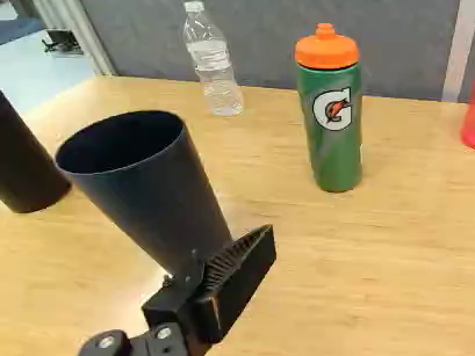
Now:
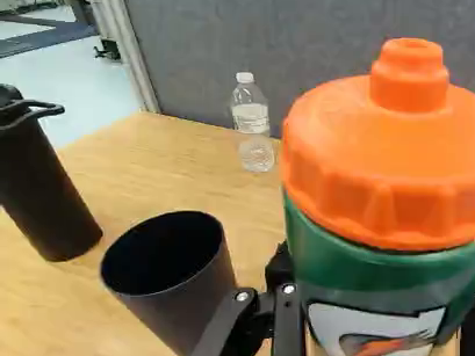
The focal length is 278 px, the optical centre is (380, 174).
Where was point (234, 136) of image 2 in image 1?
[197, 86]
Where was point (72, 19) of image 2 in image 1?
[13, 15]
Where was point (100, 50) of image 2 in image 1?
[48, 43]
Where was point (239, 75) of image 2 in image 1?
[188, 5]
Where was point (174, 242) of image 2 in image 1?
[138, 150]
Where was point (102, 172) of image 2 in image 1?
[63, 131]
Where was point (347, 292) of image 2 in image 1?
moved
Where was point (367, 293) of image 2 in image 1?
moved
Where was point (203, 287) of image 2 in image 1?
[170, 171]
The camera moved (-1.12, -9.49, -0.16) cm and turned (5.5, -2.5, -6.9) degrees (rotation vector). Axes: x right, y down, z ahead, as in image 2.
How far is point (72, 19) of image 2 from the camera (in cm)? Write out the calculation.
Same point in image 1: (13, 15)
Lens distortion: too large to triangulate
Depth by eye ≈ 386.3 cm
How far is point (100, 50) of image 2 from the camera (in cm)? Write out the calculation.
Same point in image 1: (48, 43)
Lens distortion: too large to triangulate
Depth by eye ≈ 322.8 cm
